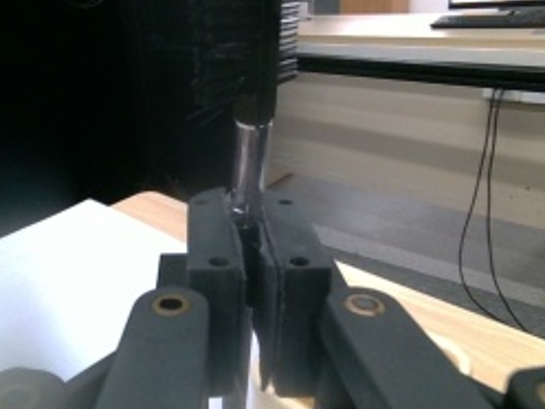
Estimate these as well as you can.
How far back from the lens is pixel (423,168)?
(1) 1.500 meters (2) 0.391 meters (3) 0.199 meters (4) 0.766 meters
1
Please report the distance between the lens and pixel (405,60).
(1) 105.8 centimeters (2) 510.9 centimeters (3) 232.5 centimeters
1
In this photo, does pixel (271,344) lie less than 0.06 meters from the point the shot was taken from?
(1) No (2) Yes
1
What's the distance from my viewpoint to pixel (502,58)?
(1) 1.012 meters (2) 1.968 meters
1
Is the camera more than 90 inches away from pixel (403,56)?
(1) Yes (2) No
2
